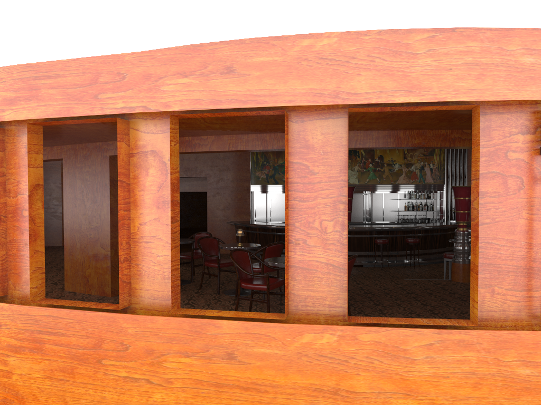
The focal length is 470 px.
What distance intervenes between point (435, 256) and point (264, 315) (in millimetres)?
10765

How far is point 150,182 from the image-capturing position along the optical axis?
11.8 ft

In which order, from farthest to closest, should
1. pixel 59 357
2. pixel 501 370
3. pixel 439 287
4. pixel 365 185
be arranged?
pixel 365 185 → pixel 439 287 → pixel 59 357 → pixel 501 370

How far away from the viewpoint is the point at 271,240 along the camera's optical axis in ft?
43.4

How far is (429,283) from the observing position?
7.79m

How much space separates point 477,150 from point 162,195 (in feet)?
7.38

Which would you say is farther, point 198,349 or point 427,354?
point 198,349

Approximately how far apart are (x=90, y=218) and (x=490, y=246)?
560cm

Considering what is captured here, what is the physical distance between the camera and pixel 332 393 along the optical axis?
10.3 ft

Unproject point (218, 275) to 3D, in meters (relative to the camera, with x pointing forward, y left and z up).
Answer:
(6.97, 0.77, -0.99)

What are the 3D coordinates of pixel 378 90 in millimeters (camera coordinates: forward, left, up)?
(3035, -700, 766)

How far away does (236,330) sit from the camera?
3.24 metres

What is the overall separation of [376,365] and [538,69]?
2.14m

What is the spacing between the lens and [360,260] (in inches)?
488

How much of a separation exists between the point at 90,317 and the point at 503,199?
121 inches

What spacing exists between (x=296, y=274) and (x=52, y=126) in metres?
3.50

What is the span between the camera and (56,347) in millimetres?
3623

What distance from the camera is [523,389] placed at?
2999 millimetres

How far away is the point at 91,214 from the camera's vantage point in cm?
693

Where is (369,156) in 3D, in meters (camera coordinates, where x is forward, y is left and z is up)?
(15.14, -3.20, 1.70)

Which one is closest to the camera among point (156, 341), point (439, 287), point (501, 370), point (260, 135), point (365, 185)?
point (501, 370)

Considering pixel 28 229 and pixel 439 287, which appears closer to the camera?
pixel 28 229

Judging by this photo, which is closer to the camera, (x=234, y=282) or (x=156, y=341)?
(x=156, y=341)
